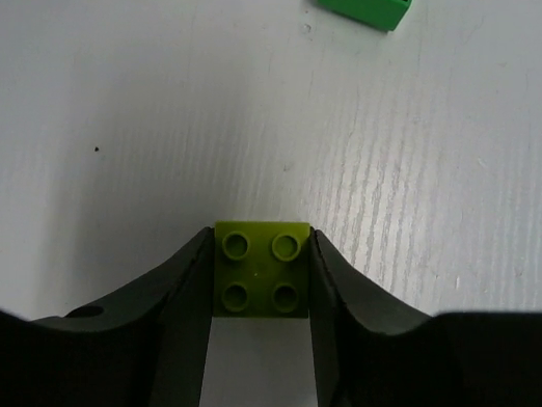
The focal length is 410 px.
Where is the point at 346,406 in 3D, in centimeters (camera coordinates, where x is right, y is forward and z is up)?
(1.3, 7.0, -3.5)

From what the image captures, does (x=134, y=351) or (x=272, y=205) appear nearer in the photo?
(x=134, y=351)

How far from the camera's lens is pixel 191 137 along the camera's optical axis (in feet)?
0.503

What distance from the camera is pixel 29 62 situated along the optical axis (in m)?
0.155

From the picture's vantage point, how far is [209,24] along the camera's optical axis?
0.509 ft

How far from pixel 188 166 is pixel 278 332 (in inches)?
2.75

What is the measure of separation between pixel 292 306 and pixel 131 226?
0.218 feet

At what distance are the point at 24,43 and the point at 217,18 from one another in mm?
75

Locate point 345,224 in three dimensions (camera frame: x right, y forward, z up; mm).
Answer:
(28, 152, -8)

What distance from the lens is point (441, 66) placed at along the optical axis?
15.4 centimetres

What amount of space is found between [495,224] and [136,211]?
13.5cm

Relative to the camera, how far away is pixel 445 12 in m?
0.155

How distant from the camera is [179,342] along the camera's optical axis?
9.0 centimetres

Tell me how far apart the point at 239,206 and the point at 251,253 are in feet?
0.079

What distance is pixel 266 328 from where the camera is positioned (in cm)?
15.0

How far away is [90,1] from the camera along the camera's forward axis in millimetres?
156

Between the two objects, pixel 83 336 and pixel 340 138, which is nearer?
pixel 83 336

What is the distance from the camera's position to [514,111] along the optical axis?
154 millimetres

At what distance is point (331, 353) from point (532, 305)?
11.0 cm

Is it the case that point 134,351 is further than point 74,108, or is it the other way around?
point 74,108

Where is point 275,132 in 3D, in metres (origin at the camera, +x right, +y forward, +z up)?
(0.002, 0.153, 0.027)
